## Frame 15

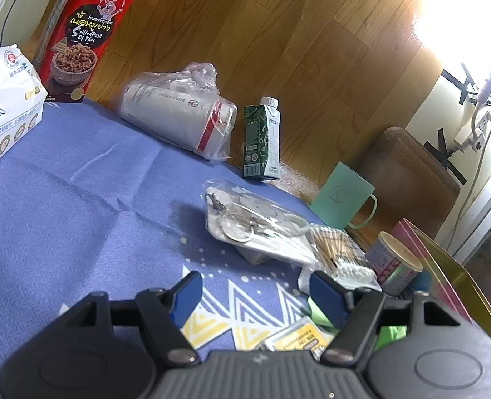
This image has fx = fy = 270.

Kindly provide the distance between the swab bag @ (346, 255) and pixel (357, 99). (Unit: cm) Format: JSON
{"value_cm": 33.0}
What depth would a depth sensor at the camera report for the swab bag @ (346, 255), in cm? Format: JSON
{"value_cm": 25.6}
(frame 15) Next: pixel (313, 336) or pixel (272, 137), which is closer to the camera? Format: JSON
{"value": "pixel (313, 336)"}
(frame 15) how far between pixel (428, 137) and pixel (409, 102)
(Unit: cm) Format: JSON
{"value_cm": 10.7}
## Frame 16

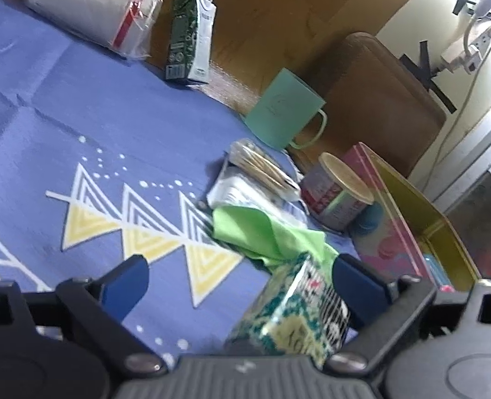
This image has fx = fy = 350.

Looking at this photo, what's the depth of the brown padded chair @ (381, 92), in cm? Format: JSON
{"value_cm": 57.0}
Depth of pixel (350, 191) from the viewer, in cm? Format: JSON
{"value_cm": 37.5}
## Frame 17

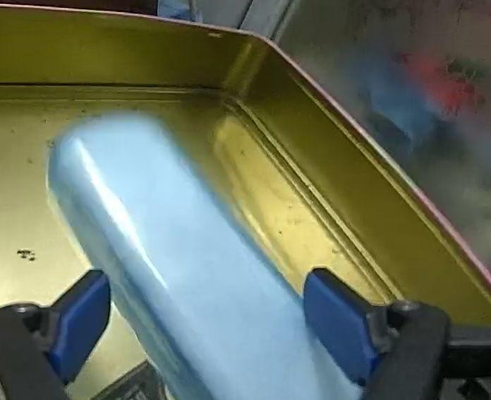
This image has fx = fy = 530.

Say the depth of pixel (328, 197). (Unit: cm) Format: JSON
{"value_cm": 38.0}
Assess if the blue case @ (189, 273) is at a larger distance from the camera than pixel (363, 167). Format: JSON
{"value": false}
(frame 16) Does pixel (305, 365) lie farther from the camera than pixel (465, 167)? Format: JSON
{"value": false}
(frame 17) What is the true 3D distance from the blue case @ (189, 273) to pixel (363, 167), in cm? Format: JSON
{"value_cm": 23.7}
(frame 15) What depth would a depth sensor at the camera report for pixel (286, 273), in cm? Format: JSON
{"value_cm": 23.5}
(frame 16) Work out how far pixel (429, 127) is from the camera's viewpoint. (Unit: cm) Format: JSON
{"value_cm": 65.3}
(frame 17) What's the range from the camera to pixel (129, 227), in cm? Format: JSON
{"value_cm": 13.8}
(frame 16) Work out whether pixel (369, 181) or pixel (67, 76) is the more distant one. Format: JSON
{"value": "pixel (369, 181)"}
